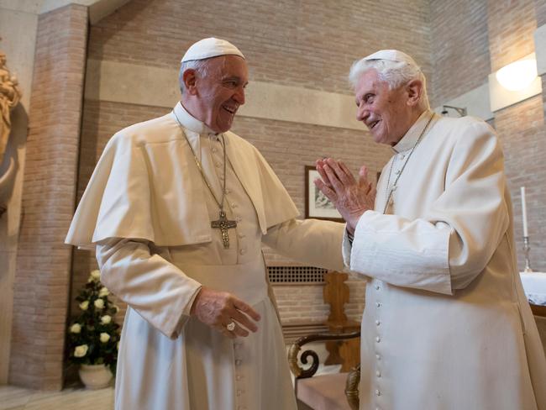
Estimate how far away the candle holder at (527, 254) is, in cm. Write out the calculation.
Edge pixels: (527, 236), (528, 272)
True span ~ 32.5 cm
Span in pixels = sqrt((528 - 527)**2 + (272 - 236)**2) = 36 px
Focal length ~ 450 px
Distance = focal length * true span / span in pixels = 450 * 32.5 / 36 = 406.2 cm
